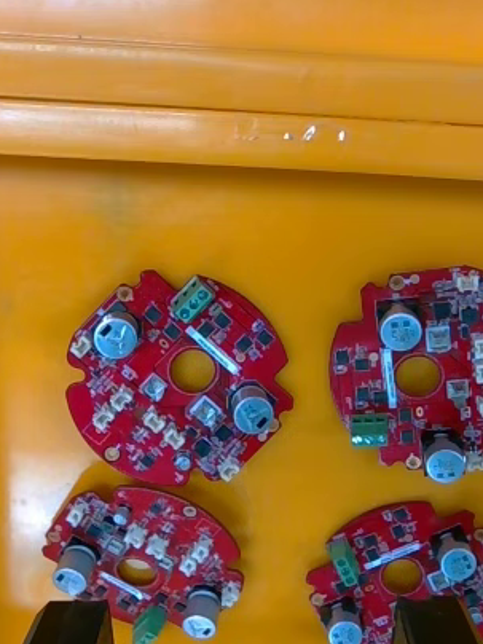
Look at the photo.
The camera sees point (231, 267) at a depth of 25.5 centimeters.
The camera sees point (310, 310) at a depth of 26.1 centimeters.
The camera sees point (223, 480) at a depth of 28.9 centimeters.
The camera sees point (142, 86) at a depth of 17.3 centimeters.
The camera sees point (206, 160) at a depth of 17.9 centimeters.
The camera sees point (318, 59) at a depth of 17.1 centimeters.
